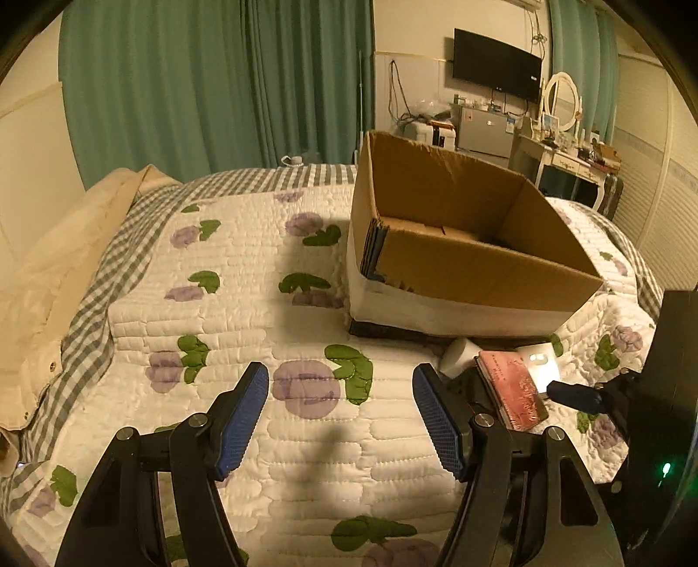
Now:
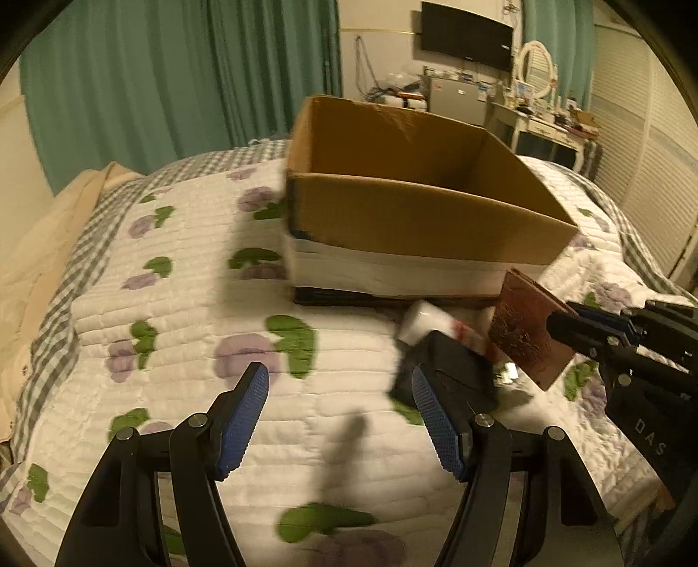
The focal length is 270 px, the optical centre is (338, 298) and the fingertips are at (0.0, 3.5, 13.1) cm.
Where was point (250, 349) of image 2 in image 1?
[308, 374]
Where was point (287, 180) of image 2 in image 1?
[367, 226]
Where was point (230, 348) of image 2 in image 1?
[289, 372]
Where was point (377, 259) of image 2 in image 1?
[432, 302]
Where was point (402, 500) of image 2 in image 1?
[440, 514]
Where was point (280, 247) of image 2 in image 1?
[331, 277]
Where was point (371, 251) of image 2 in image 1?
[428, 296]
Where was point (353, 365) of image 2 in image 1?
[403, 394]
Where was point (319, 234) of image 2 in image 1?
[388, 278]
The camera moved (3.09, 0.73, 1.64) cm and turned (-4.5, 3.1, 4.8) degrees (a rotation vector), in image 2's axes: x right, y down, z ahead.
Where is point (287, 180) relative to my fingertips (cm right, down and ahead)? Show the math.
In image 1: (367, 226)
Lens distortion: too large to triangulate
Depth by eye ≈ 11.5 cm
Right of the camera ≈ -2.4 cm
Down from the camera ≈ -5.5 cm
Offset = (right, down, depth) - fingertips = (-2.4, -5.5, 11.5) - (0.0, 3.5, 13.1) = (-2.4, -9.0, -1.6) cm
Would the fingertips close on that exact spot? no
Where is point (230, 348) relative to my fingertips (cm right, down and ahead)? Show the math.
In image 1: (289, 372)
Lens distortion: too large to triangulate
Depth by eye ≈ 16.4 cm
Right of the camera ≈ -7.1 cm
Down from the camera ≈ 3.3 cm
Offset = (right, down, depth) - fingertips = (-7.1, 3.3, 16.4) - (0.0, 3.5, 13.1) = (-7.1, -0.2, 3.3) cm
Would the fingertips close on that exact spot? no
